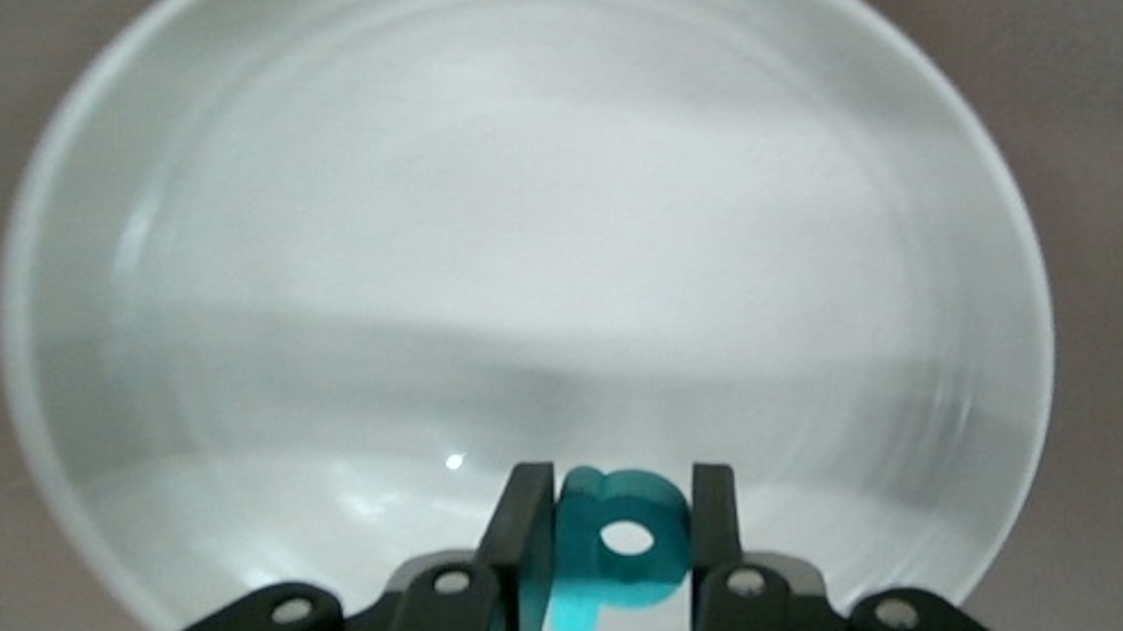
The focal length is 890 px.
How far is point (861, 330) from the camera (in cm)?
18.4
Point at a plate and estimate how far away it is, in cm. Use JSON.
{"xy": [520, 220], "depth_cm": 17.6}
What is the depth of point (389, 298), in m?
0.182
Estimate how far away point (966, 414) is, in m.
0.179
